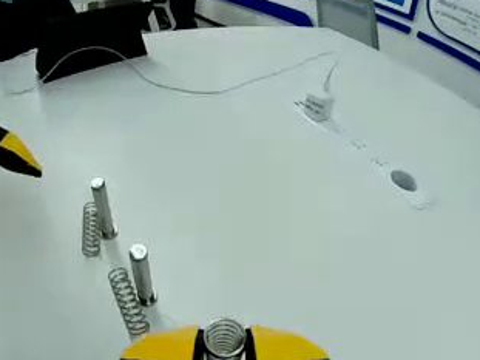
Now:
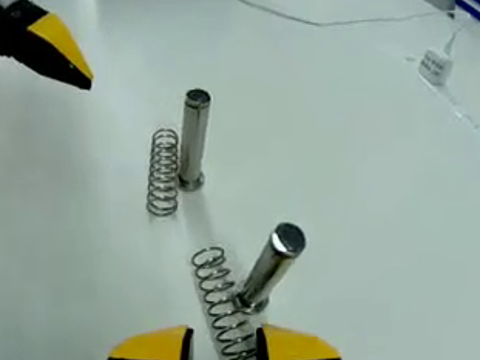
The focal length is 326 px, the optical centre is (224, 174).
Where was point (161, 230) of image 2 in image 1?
[94, 267]
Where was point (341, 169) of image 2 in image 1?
[214, 210]
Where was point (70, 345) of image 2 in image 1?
[44, 333]
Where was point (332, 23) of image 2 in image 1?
[229, 88]
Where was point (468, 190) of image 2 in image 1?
[335, 205]
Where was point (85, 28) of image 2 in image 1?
[34, 129]
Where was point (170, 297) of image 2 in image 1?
[99, 300]
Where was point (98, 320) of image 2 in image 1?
[59, 317]
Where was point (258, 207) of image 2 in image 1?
[152, 244]
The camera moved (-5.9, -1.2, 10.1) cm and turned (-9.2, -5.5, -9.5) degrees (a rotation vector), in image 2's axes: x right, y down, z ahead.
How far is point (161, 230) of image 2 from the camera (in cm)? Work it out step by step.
In image 1: (94, 267)
Lens distortion: too large to triangulate
Depth by eye: about 15.8 cm
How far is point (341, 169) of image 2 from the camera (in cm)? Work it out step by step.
In image 1: (214, 210)
Lens distortion: too large to triangulate
Depth by eye: about 20.7 cm
